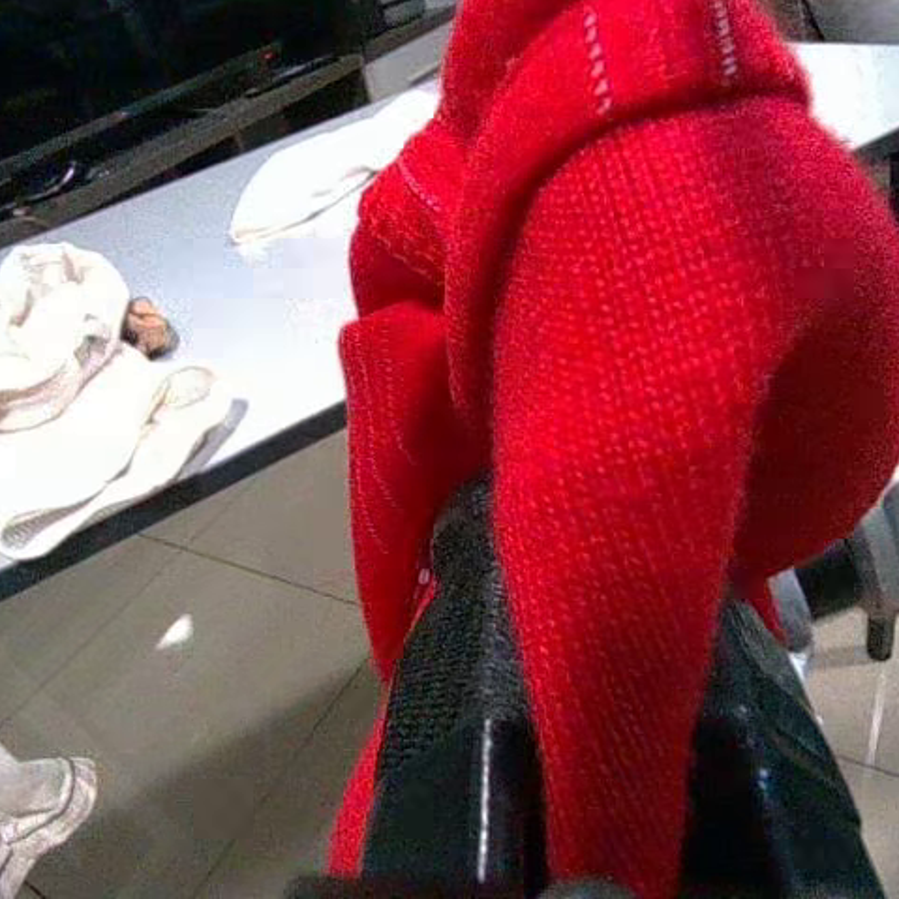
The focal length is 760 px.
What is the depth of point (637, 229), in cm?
5.0
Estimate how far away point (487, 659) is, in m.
0.061
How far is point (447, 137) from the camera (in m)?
0.080
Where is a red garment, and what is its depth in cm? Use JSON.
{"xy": [633, 284], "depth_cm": 5.0}
